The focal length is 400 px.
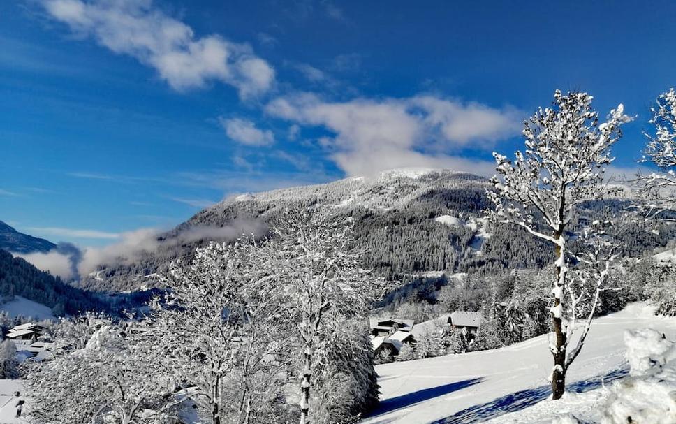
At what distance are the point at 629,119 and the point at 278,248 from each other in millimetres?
13425

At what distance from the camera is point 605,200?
13.5 metres

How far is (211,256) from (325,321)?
5747 millimetres

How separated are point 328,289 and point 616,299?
65947 mm

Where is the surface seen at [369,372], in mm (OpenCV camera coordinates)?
(2710, 13700, 34156)

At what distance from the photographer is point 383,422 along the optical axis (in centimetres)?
2769

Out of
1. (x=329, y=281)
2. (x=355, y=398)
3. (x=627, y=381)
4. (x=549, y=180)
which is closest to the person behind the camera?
(x=627, y=381)

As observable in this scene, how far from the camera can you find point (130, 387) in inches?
761

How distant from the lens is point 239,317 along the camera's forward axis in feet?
59.7

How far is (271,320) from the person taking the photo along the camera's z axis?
1770 cm

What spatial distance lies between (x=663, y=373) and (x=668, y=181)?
907 cm

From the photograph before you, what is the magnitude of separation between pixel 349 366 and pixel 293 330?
666 inches

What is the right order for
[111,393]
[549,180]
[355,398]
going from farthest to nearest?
[355,398] > [111,393] > [549,180]

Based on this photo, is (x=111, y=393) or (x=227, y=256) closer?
(x=227, y=256)

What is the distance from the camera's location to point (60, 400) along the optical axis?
86.9ft

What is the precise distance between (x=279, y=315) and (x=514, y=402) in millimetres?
14113

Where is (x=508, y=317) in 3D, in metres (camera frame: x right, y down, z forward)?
(29.09, 18.04, 68.50)

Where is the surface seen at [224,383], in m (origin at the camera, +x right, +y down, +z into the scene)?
(-5.94, 9.00, 20.97)

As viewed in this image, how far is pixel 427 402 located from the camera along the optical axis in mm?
31031

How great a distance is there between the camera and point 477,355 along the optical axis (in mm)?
53344

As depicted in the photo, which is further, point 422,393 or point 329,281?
point 422,393

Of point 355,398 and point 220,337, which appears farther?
point 355,398

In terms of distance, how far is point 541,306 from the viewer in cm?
6400
